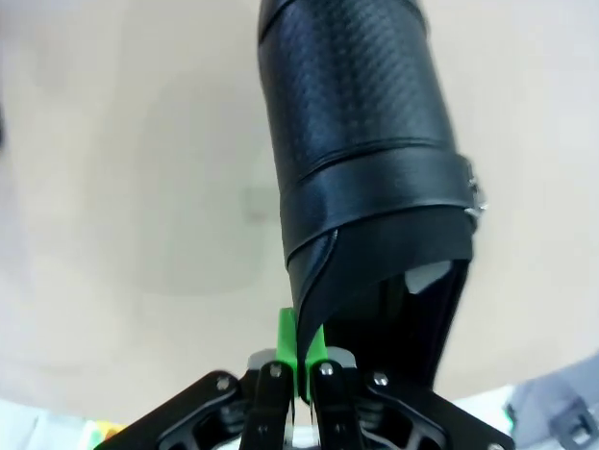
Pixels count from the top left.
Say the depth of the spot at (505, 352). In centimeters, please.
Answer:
35.7 cm.
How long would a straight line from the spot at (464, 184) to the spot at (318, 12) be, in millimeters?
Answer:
70 mm.
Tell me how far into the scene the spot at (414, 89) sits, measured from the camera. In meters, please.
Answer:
0.096 m.
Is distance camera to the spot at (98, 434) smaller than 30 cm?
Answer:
No.
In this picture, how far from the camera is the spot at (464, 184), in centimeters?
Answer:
9.9 cm.
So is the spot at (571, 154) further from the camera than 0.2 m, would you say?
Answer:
Yes.
